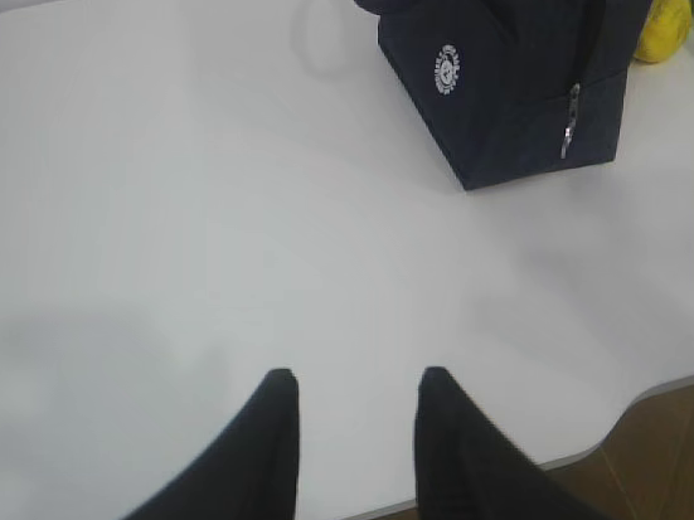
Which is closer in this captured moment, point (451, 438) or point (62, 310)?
point (451, 438)

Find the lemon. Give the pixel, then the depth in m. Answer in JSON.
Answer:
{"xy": [661, 28], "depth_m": 0.508}

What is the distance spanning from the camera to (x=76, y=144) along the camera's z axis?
1.734ft

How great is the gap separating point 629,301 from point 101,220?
378mm

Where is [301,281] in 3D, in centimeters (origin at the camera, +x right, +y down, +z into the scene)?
(-3.1, 1.5, 42.5)

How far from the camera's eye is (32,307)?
1.415 ft

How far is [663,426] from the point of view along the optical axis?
37.0 centimetres

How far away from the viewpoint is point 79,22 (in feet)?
2.090

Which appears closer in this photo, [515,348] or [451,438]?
[451,438]

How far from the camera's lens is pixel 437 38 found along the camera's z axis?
450mm

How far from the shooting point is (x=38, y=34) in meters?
0.632

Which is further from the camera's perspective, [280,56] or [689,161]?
[280,56]

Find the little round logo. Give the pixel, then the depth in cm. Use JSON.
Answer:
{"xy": [447, 69], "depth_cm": 44.8}

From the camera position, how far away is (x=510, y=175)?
45.7 cm

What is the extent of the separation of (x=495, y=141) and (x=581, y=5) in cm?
10.1

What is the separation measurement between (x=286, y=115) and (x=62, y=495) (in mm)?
327

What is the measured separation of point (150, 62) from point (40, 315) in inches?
10.92

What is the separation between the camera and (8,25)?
647 mm

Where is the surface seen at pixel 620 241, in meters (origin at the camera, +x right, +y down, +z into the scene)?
(0.184, -0.013, 0.421)
